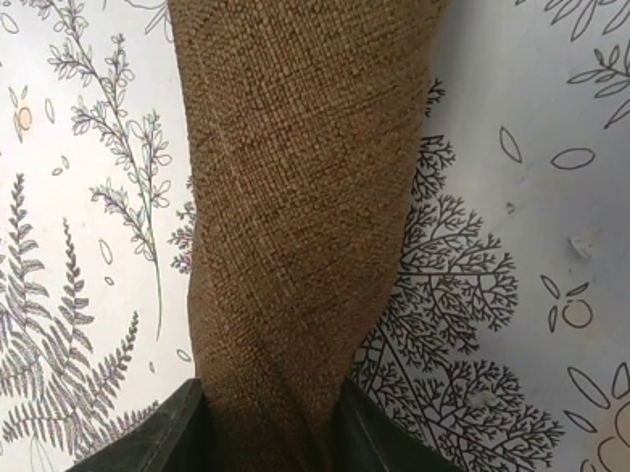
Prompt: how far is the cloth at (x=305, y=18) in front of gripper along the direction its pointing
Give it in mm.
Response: 22 mm

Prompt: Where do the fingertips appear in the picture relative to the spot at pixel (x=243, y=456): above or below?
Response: above

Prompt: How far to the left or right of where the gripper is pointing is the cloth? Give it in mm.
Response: right by 6 mm

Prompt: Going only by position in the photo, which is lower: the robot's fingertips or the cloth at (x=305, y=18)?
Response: the robot's fingertips

